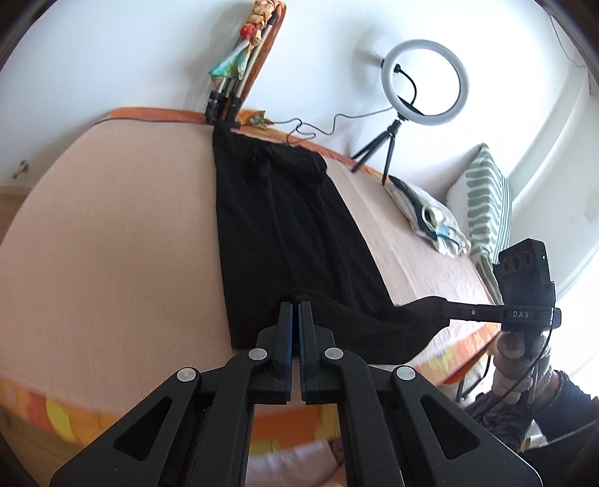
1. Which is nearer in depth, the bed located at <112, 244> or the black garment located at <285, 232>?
The bed
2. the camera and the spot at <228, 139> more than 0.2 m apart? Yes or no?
Yes
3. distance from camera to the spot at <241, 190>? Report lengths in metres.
~0.310 m
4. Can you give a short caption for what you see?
Two grippers work with a black garment laid out on a beige cover, with a ring light behind it.
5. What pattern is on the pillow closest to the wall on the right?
It has green and white stripes.
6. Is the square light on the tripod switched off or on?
The light is ring-shaped, not square.
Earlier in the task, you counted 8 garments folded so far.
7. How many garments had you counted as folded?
8 garments
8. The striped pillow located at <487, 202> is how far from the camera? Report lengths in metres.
~0.717 m
